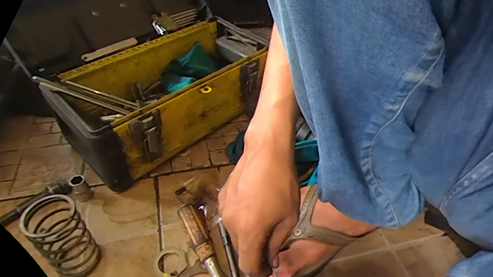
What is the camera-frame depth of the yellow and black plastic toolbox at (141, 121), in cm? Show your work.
Opposite edges: (73, 149), (266, 49)
True span across the view ≈ 38.7 cm
Span in pixels = √((266 − 73)² + (149 − 49)²) = 217 px
Focal length ≈ 310 px
Depth = focal length × true span ÷ span in pixels = 310 × 38.7 ÷ 217 = 55.3 cm
